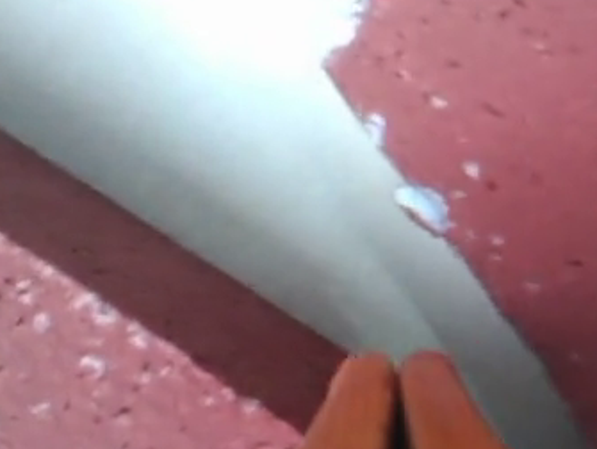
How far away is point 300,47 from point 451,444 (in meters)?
0.112

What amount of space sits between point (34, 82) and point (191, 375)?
8.2 centimetres

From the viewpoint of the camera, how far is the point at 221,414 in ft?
0.513

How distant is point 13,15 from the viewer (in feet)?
0.659

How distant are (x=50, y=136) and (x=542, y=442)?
12.4 centimetres

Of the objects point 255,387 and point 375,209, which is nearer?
point 255,387

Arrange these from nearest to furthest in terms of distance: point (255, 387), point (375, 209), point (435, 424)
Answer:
point (435, 424) → point (255, 387) → point (375, 209)

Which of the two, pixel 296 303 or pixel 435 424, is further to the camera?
pixel 296 303

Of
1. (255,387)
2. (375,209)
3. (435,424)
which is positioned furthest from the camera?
(375,209)

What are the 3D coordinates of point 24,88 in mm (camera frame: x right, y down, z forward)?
(-60, -30, 201)

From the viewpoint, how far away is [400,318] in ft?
0.595

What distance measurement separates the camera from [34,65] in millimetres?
200

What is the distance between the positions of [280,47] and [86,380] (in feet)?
0.249

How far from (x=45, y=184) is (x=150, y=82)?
0.101ft

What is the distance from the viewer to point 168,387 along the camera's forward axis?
0.160 meters

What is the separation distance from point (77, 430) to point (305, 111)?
7.5 cm

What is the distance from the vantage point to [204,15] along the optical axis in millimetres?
189

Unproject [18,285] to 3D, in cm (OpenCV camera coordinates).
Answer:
(-5.1, 1.1, 16.9)

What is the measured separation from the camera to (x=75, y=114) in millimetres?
198

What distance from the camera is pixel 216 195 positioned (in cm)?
19.1

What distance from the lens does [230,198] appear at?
0.190 m

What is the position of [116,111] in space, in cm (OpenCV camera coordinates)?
(-3.9, -2.5, 19.6)
